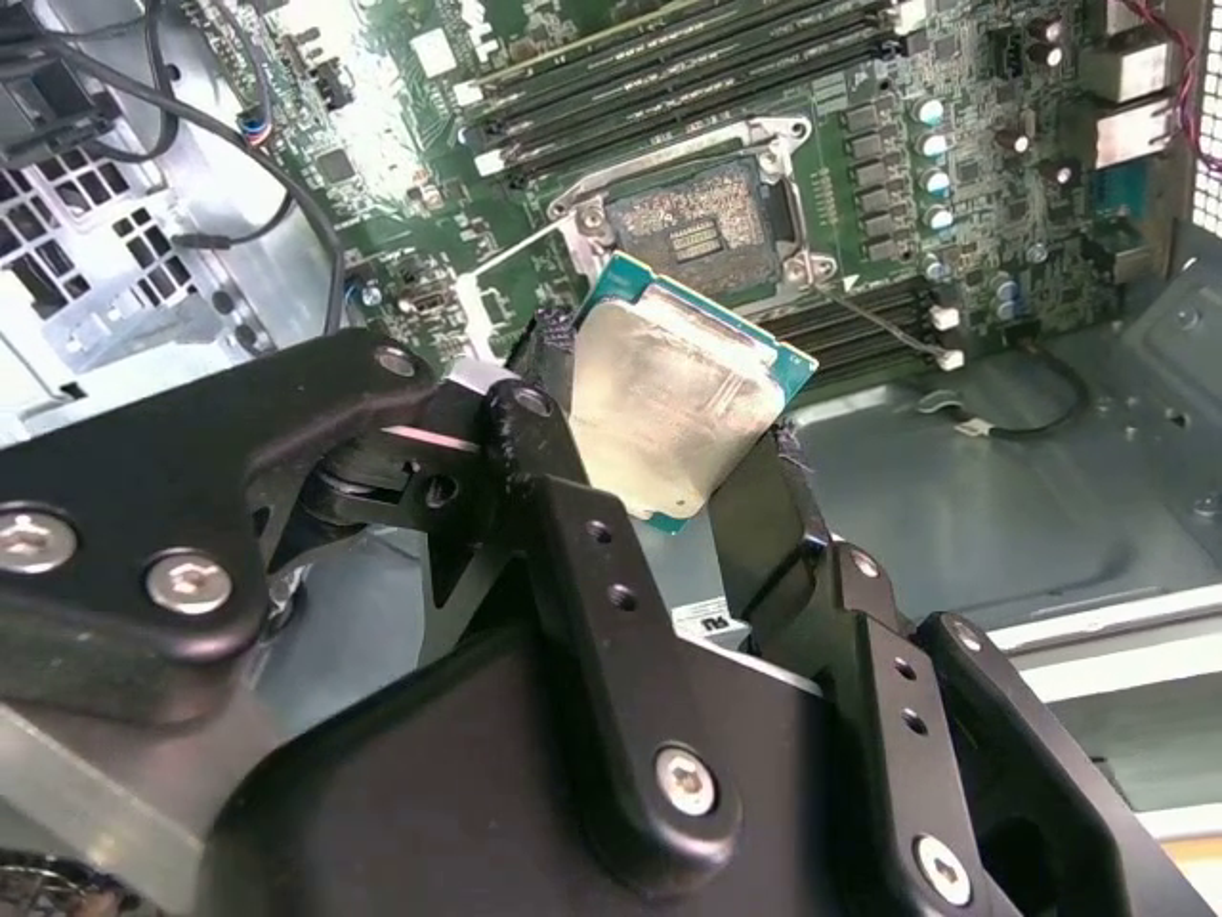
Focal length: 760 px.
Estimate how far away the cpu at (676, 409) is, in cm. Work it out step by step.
Actual span ≈ 4.1 cm
Endpoints: (573, 351), (748, 450)
Span in the image = √((748 - 573)² + (450 - 351)²) = 201 px
Depth = focal length × actual span / span in the image = 760 × 4.1 / 201 = 15.5 cm
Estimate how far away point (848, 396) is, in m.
0.34
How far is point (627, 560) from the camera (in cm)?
8.6
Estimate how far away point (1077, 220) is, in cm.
29.4
